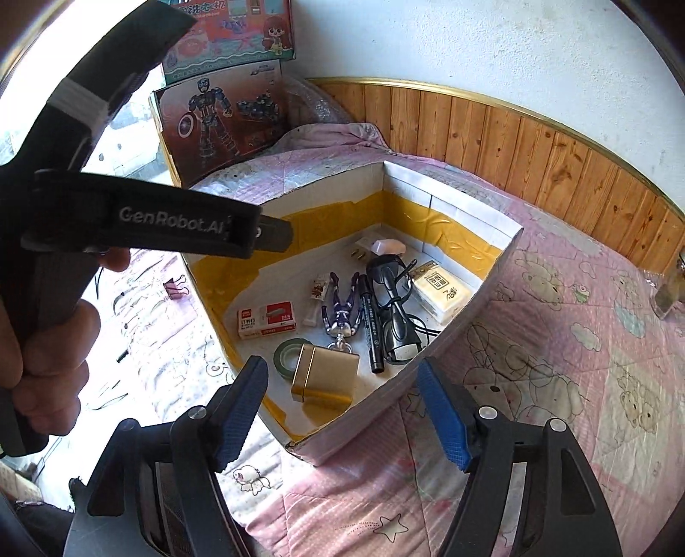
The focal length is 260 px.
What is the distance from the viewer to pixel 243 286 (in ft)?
1.039

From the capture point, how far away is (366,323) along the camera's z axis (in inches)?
11.66

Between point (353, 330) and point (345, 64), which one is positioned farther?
point (345, 64)

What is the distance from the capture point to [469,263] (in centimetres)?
32.7

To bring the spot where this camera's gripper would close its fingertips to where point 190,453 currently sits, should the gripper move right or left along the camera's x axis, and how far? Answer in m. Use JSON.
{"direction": "left", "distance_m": 0.044}

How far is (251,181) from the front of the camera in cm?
60.5

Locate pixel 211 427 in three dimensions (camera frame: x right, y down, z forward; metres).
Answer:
(-0.042, 0.043, 0.068)

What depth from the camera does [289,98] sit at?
0.724 metres

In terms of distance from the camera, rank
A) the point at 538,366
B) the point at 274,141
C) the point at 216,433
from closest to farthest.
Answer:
the point at 216,433 < the point at 538,366 < the point at 274,141

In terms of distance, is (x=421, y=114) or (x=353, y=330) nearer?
(x=353, y=330)

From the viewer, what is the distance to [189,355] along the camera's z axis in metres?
0.280

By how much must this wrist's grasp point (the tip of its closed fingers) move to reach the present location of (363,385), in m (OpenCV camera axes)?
(0.020, 0.060, 0.126)

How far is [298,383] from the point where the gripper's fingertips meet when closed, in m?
0.096

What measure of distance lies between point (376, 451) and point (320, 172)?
0.600 meters

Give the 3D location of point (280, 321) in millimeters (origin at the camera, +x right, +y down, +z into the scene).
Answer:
(-71, 36, 296)

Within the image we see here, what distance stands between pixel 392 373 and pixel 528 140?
612 mm

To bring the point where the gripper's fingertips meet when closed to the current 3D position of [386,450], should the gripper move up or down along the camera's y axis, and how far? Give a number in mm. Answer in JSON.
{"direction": "down", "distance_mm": 110}

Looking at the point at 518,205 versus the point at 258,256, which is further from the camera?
the point at 518,205

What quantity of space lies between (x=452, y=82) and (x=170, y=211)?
0.717 m

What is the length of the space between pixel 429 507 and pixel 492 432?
181 millimetres

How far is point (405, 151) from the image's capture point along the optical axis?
0.690m

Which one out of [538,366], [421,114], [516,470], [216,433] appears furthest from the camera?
[421,114]

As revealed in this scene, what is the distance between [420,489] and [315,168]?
0.681 meters

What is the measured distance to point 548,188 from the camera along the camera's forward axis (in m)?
0.465

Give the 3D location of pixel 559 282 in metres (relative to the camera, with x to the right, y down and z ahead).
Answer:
(0.371, -0.013, 0.338)

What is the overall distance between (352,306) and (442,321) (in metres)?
0.110

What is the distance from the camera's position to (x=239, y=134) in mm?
680
